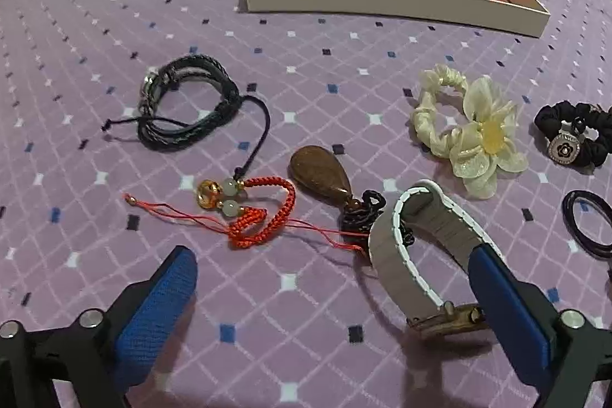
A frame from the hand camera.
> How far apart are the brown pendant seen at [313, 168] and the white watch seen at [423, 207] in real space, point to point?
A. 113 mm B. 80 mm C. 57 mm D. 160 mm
C. 57 mm
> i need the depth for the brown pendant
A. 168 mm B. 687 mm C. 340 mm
A. 168 mm
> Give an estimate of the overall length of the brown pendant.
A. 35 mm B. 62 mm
A. 35 mm
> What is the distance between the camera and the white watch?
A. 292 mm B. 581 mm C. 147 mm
C. 147 mm
